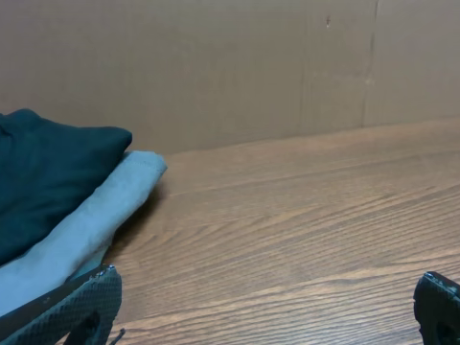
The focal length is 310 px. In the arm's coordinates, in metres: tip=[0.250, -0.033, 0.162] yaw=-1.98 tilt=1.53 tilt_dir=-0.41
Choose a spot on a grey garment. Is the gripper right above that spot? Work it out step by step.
Grey garment: pixel (35, 273)
Spot straight below the gripper: below the picture
Error right in the picture ≈ -0.201 m
Error up in the picture ≈ 0.121 m
Picture right, in the arm's axes = (cos(yaw), sin(yaw)) = (cos(-1.98), sin(-1.98)) = (-0.398, -0.917)
Picture up, in the arm's axes = (-sin(yaw), cos(yaw)) = (0.917, -0.398)
Move = error right * picture right + error up * picture up = -0.201 * (-0.398, -0.917) + 0.121 * (0.917, -0.398) = (0.191, 0.136) m
Target = tip + move = (0.250, -0.033) + (0.191, 0.136) = (0.441, 0.103) m
Distance to move = sqrt(0.191^2 + 0.136^2) = 0.234 m
Lined up (within 0.02 m)? 0.234 >= 0.02, so no
